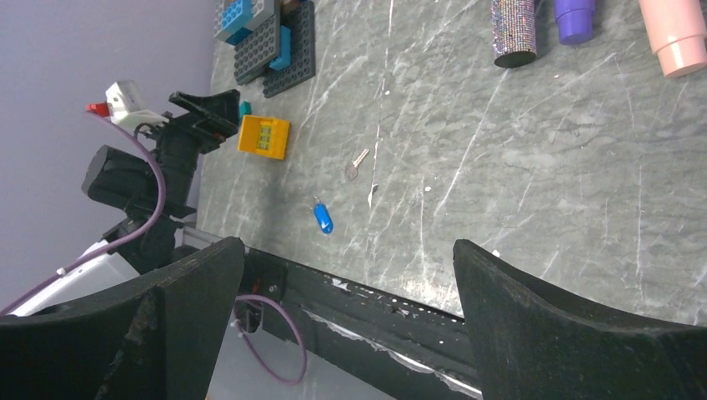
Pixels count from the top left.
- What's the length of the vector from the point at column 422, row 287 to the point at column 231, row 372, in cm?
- 46 cm
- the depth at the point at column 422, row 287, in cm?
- 42 cm
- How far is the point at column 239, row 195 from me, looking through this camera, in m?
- 0.70 m
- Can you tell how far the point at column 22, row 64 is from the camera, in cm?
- 62 cm
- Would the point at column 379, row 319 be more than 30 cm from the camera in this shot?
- yep
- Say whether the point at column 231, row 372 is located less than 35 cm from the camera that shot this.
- nope
